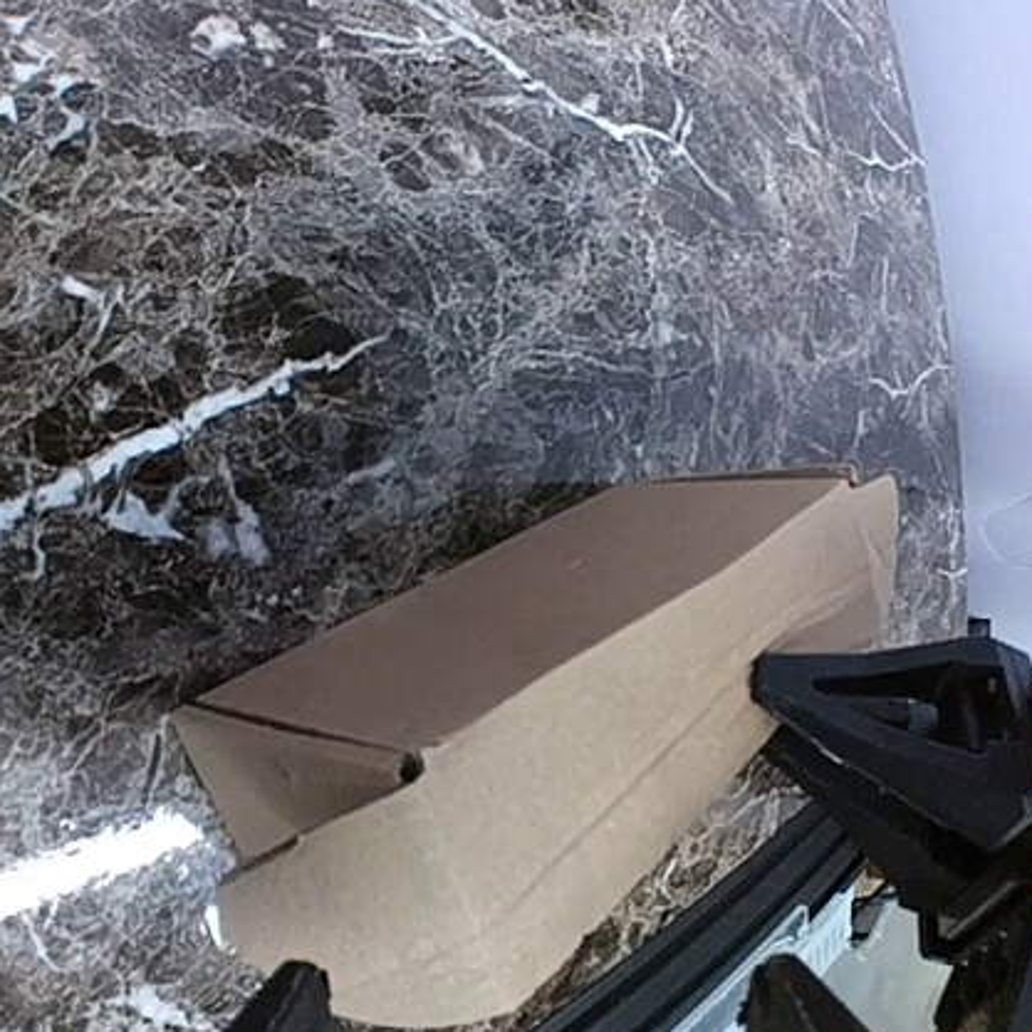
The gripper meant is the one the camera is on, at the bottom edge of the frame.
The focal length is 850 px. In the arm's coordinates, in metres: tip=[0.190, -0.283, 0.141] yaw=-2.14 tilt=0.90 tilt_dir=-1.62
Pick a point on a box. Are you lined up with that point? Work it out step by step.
Box: at (444, 783)
Where the gripper would land, going straight down: (290, 874)
Error right in the picture: about 0.020 m
Error up in the picture: about 0.017 m
Picture right, in the arm's axes = (cos(yaw), sin(yaw)) = (cos(-2.14), sin(-2.14)) = (-0.539, -0.842)
Picture up, in the arm's axes = (-sin(yaw), cos(yaw)) = (0.842, -0.539)
Move = error right * picture right + error up * picture up = 0.020 * (-0.539, -0.842) + 0.017 * (0.842, -0.539) = (0.004, -0.026) m
Goal = tip + move = (0.190, -0.283) + (0.004, -0.026) = (0.194, -0.309) m
Distance to move = sqrt(0.004^2 + (-0.026)^2) = 0.026 m
Lined up (within 0.02 m)? 0.026 >= 0.02, so no
